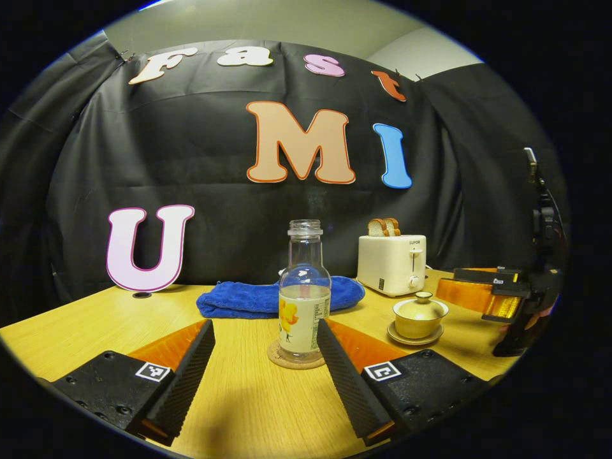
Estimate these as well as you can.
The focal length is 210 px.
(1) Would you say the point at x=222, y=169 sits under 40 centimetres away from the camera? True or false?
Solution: false
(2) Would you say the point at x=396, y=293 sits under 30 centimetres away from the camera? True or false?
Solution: false
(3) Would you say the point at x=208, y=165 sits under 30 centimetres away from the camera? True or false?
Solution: false
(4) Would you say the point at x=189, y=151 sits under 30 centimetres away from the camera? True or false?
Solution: false
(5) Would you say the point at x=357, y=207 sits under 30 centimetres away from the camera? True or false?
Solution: false
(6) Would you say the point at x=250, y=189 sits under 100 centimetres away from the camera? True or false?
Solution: true
